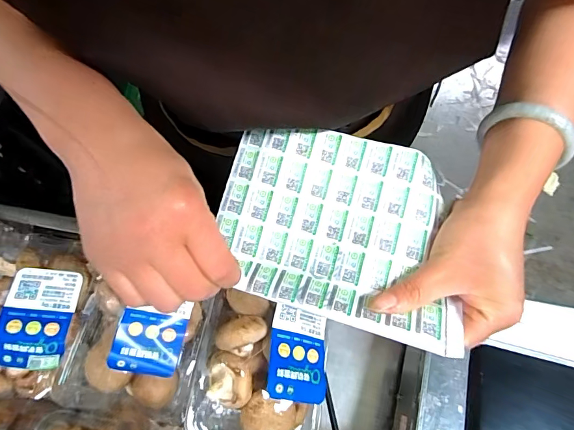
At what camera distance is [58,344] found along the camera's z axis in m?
0.391

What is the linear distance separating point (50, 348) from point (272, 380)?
216 mm

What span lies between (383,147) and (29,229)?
1.502 feet

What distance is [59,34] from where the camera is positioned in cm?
23.6

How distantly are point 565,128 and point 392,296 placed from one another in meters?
0.177

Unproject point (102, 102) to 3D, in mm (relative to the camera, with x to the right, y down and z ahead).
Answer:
(-115, -70, 256)

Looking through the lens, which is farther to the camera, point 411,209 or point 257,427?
point 257,427

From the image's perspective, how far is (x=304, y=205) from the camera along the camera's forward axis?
0.307 m

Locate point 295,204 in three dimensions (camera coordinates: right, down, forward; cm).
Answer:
(0.7, -0.8, 30.8)

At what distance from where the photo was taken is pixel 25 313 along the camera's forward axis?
392mm

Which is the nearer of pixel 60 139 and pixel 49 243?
pixel 60 139

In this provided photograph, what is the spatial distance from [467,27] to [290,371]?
0.973ft

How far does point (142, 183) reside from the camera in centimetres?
23.1

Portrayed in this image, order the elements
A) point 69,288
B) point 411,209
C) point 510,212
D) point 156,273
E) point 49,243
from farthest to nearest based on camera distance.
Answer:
point 49,243 > point 69,288 > point 411,209 > point 510,212 > point 156,273

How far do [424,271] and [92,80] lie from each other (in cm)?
25.2

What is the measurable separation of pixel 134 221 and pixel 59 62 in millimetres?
120

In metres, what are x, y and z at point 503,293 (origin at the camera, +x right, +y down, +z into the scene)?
(0.142, 0.052, 0.255)

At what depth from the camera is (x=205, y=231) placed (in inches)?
9.24

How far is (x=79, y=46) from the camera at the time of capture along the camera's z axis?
24.3 cm

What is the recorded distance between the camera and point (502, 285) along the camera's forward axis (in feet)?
0.838

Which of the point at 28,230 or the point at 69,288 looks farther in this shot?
the point at 28,230

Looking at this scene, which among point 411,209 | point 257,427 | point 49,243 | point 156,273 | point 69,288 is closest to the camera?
point 156,273

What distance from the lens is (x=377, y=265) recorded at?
287mm
